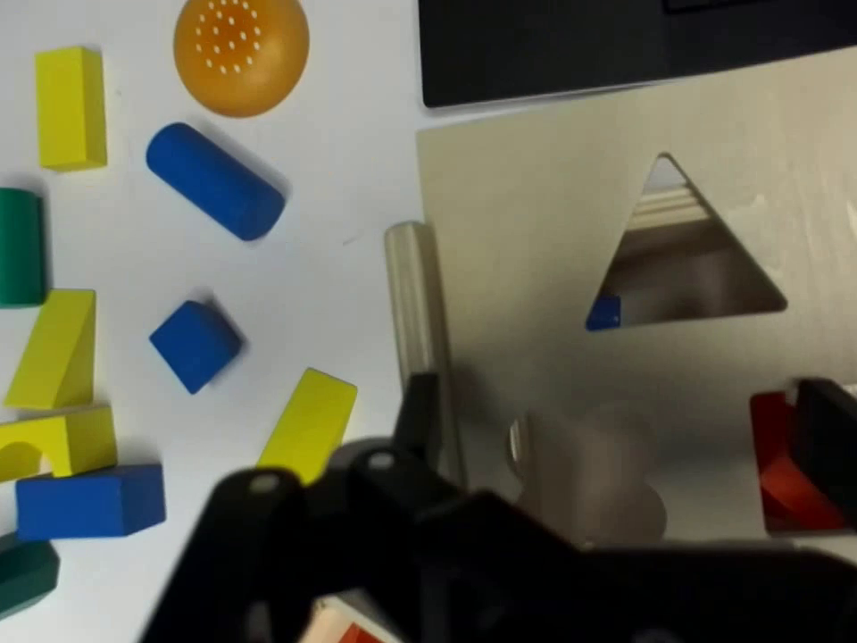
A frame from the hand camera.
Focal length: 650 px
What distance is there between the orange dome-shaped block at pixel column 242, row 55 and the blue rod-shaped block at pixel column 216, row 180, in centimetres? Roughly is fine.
It's about 6 cm.

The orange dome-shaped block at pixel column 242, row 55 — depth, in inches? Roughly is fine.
Looks like 12 in.

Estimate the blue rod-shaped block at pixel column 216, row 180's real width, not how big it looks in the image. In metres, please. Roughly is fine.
It measures about 0.03 m.

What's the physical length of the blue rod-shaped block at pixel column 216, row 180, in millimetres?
Estimated 68 mm.

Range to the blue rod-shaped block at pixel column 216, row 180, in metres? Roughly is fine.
0.30 m.

